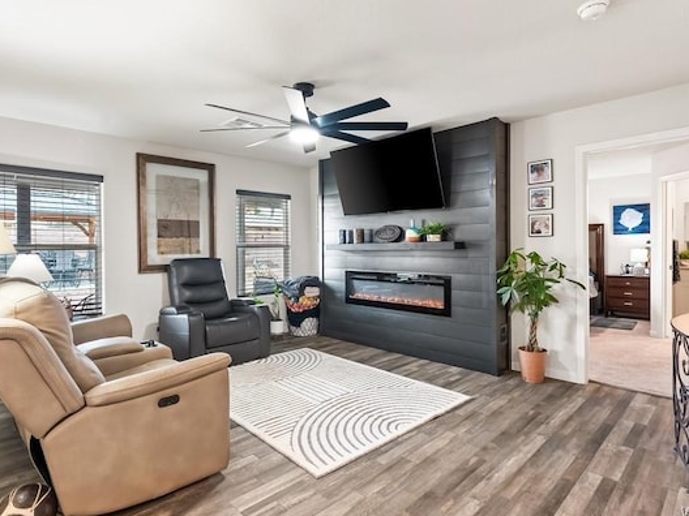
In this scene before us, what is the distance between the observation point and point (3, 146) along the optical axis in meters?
3.70

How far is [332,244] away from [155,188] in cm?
230

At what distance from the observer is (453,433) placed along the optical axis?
9.20 ft

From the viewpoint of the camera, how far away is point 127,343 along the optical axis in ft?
9.77

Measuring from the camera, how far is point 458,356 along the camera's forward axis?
4.27 m

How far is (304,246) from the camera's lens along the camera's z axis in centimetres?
633

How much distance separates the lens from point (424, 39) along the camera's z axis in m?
2.40

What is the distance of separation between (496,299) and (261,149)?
3.27 meters

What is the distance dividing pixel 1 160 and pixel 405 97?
3702 millimetres

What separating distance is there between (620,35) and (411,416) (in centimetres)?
277

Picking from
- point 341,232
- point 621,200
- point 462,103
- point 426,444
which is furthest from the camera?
point 621,200

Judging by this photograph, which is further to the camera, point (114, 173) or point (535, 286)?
point (114, 173)

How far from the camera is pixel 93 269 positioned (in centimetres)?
433

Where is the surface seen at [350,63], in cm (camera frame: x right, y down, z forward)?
(4, -129, 270)

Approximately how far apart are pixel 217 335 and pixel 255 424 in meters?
1.49

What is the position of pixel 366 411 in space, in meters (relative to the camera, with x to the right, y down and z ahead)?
(0.16, 1.16, 3.13)

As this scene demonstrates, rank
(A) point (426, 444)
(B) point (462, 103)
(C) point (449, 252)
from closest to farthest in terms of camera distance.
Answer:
(A) point (426, 444)
(B) point (462, 103)
(C) point (449, 252)

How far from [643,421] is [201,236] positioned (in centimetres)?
470

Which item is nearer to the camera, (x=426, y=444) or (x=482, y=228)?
(x=426, y=444)

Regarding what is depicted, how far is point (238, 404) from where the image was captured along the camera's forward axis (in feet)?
10.8

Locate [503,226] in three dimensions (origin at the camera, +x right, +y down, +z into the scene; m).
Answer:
(1.57, -0.32, 4.09)

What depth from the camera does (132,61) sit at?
8.67 feet

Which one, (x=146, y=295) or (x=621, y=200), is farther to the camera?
(x=621, y=200)
